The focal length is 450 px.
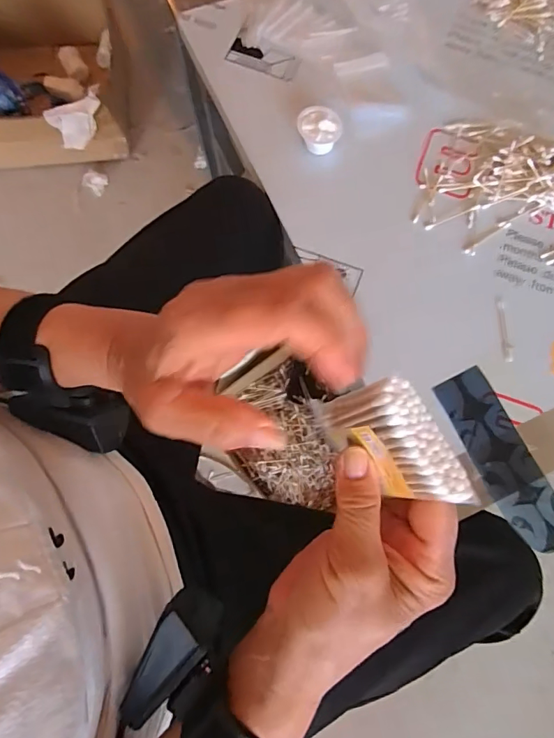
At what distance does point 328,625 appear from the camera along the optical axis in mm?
192

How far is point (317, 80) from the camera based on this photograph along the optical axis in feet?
1.906

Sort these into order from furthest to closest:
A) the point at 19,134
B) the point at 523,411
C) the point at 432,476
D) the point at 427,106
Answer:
1. the point at 19,134
2. the point at 427,106
3. the point at 523,411
4. the point at 432,476

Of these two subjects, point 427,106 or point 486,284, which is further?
point 427,106

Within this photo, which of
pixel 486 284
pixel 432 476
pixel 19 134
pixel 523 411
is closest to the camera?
pixel 432 476

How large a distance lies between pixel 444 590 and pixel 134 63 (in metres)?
1.450

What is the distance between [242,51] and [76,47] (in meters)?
0.812

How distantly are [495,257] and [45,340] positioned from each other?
472 mm

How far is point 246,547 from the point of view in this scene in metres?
0.396

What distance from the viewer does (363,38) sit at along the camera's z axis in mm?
591

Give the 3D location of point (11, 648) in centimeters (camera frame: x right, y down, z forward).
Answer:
(-9.3, 10.0, 16.5)

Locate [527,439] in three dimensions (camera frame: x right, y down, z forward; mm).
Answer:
(265, 75, 444)

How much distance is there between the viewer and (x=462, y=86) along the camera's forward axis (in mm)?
577

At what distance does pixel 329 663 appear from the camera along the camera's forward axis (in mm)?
194

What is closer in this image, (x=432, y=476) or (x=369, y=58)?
(x=432, y=476)

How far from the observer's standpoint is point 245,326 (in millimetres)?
179

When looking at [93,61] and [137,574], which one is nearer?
[137,574]

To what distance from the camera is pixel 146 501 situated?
0.306 metres

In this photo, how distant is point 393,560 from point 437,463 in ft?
0.203

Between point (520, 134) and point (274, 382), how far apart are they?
0.588 meters

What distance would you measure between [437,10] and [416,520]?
706 mm

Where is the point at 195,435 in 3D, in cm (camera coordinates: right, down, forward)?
(-3.4, 3.0, 20.0)

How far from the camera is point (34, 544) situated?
19.6 cm
